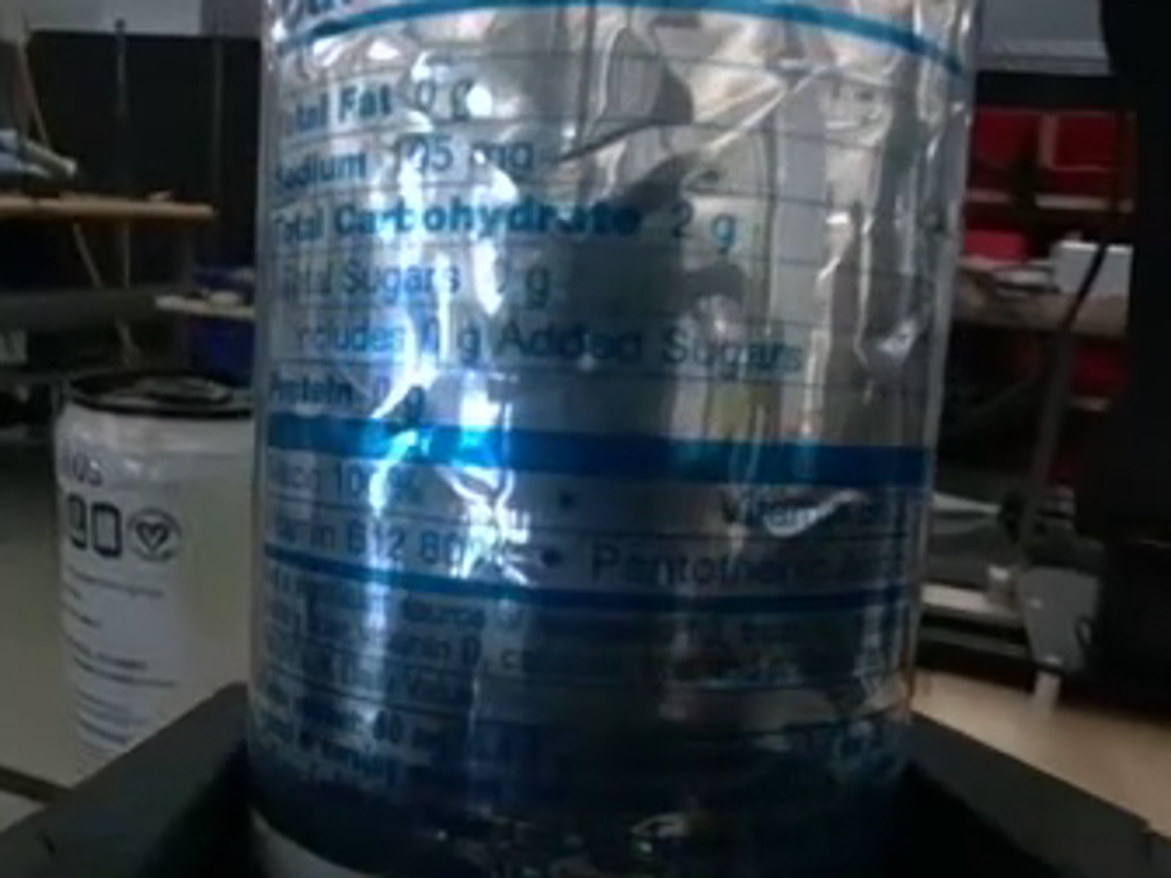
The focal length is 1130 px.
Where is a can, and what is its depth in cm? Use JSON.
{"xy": [590, 513], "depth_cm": 7.0}
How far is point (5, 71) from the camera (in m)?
4.72
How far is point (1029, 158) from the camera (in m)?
3.30
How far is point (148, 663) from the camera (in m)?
0.22
